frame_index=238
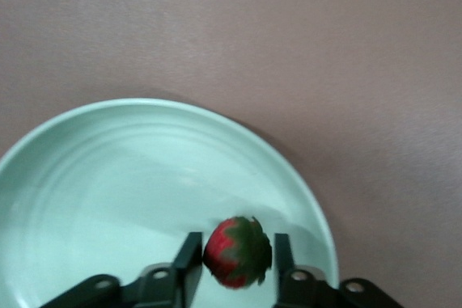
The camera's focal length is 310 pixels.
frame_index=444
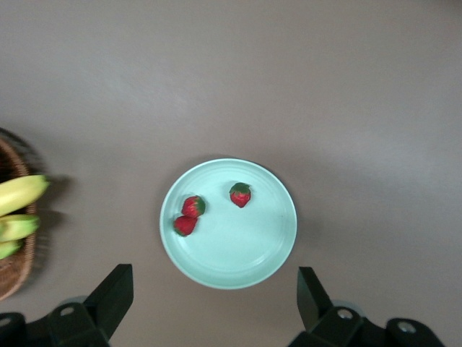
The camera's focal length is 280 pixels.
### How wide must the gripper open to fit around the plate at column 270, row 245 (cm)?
~19.9 centimeters

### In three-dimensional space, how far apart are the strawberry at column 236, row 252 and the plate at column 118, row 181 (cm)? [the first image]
~8.5 centimeters

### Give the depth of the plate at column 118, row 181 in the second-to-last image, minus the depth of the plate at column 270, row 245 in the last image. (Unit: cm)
-24.9 centimeters

